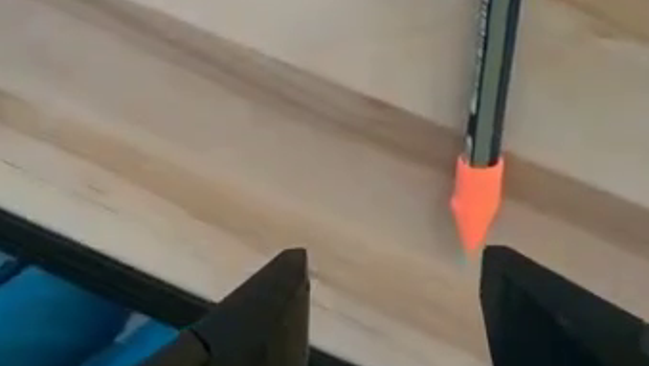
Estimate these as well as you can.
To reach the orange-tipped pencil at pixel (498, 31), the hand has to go right.
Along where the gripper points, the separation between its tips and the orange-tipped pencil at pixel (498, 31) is 3 centimeters.
